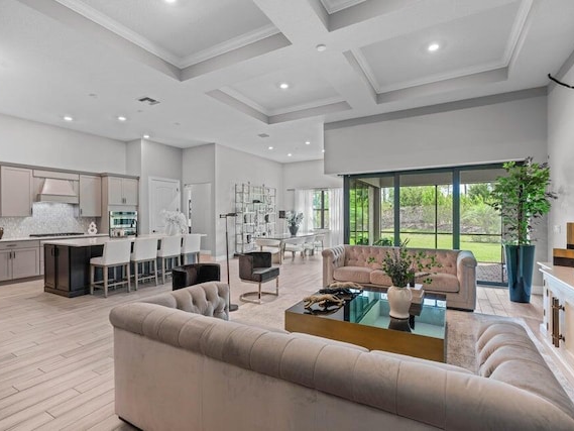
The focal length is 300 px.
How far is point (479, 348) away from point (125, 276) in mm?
5759

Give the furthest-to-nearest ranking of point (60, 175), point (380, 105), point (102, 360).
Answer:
point (60, 175) → point (380, 105) → point (102, 360)

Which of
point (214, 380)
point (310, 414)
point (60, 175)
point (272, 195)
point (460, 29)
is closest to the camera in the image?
point (310, 414)

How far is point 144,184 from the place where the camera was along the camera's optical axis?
27.4 feet

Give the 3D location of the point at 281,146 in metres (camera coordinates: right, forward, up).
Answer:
(-0.14, 9.08, 2.05)

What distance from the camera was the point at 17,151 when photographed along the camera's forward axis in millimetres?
6589

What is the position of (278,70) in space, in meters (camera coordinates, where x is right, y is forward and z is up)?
(-0.11, 4.37, 2.09)

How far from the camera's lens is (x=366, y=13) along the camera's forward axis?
10.4 feet

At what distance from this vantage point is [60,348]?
3.11 metres

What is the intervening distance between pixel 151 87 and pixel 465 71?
4996mm

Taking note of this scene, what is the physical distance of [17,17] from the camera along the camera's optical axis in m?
3.17

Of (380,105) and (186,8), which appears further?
(380,105)

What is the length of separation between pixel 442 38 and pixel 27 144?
819cm

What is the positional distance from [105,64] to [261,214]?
696 cm

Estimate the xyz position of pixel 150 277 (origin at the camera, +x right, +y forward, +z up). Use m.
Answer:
(-2.59, 5.85, -1.17)

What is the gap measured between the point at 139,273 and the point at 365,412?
588 cm

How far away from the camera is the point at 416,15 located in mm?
3084

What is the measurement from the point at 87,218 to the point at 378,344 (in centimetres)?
801

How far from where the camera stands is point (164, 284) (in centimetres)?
598

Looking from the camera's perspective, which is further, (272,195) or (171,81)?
(272,195)

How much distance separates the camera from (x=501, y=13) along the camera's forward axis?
3372 mm

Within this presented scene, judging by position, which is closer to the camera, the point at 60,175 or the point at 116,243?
the point at 116,243

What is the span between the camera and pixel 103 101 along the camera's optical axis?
5545 mm
